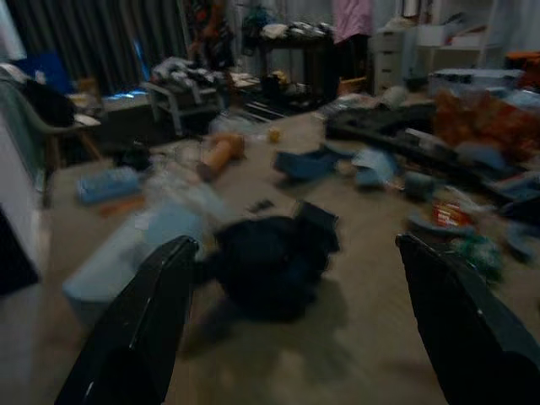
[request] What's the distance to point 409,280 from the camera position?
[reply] ~109 millimetres
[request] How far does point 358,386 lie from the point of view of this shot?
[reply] ~208 millimetres
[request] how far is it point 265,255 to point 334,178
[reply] ~234 millimetres
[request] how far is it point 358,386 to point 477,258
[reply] ~152 millimetres
